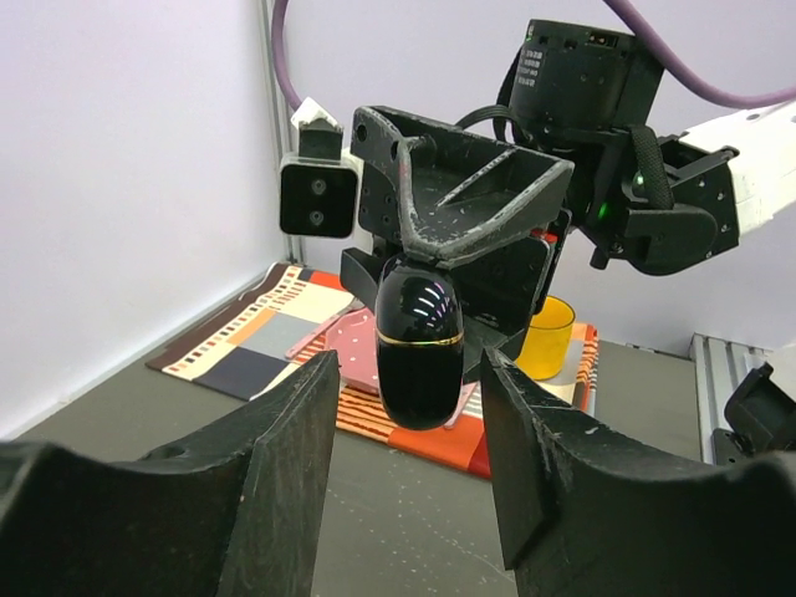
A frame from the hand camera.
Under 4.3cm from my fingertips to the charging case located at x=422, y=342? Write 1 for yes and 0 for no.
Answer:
1
